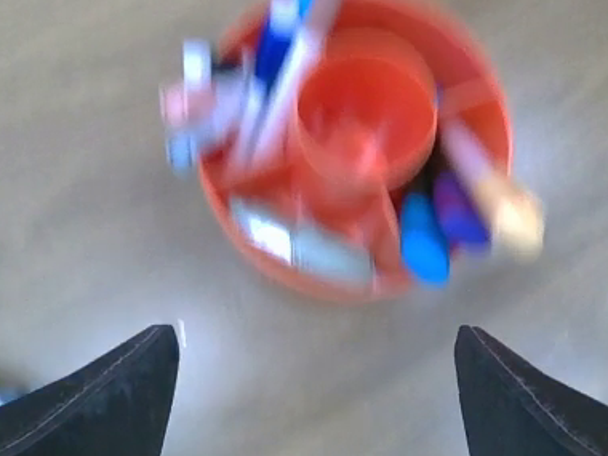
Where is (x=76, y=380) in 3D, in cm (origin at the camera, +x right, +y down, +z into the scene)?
(-3.9, 2.6, 10.8)

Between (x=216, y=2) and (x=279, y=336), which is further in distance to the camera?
(x=216, y=2)

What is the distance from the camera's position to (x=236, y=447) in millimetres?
346

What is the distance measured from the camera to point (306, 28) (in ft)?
0.90

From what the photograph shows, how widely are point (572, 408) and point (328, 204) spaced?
19.8 centimetres

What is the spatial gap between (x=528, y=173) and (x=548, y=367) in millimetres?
122

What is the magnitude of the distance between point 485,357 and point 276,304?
25.4 centimetres

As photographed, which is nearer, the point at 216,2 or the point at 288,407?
the point at 288,407

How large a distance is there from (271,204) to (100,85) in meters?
0.15

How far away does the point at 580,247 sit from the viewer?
38.6 cm

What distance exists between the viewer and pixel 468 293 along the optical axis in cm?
37.4

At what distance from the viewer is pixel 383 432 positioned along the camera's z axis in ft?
1.16

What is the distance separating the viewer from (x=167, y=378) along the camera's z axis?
0.459 feet

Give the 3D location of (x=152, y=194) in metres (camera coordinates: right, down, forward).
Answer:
(-0.088, -0.019, 0.372)

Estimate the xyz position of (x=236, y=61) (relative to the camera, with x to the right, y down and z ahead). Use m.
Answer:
(-0.030, -0.075, 0.289)

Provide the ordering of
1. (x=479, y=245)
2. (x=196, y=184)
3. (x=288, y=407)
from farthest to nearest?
1. (x=196, y=184)
2. (x=288, y=407)
3. (x=479, y=245)

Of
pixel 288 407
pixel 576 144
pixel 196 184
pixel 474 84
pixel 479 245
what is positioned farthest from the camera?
pixel 576 144

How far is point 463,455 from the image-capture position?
35.4cm

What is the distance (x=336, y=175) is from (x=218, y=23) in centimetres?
18.6

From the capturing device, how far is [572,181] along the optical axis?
39.4 cm

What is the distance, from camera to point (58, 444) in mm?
87

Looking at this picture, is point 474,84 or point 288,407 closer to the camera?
point 474,84

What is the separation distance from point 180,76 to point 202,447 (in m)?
0.22
